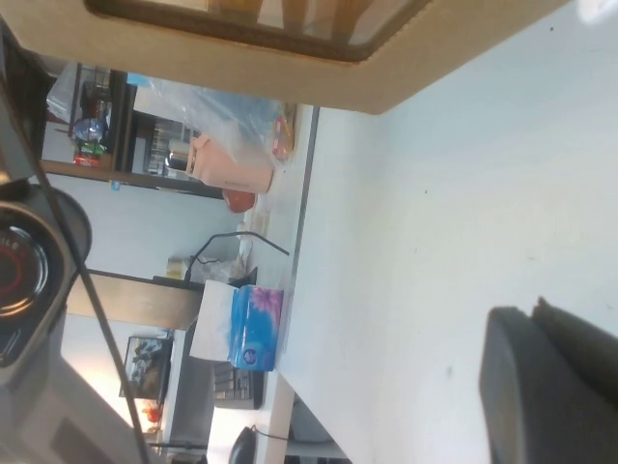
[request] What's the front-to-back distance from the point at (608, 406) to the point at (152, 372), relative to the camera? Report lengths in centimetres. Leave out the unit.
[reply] 333.0
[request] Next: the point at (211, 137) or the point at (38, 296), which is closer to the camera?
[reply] point at (38, 296)
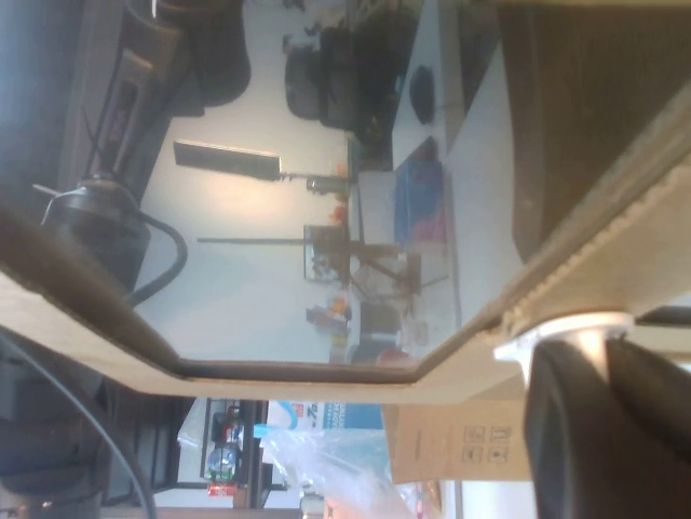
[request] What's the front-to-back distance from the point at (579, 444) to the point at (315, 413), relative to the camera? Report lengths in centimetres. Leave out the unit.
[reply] 120.1
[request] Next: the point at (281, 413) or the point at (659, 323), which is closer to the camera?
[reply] point at (659, 323)
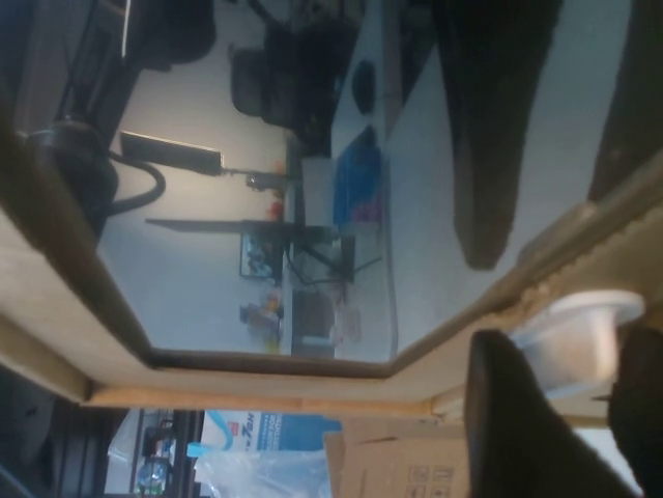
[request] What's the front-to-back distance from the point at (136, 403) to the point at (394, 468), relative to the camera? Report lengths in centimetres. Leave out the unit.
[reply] 27.8
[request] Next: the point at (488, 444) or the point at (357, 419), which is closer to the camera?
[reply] point at (488, 444)
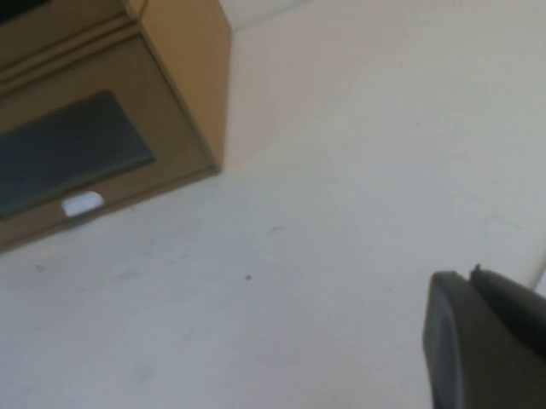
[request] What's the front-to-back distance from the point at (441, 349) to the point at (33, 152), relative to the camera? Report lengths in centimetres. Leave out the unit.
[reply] 36.7
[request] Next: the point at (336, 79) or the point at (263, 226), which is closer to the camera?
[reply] point at (263, 226)
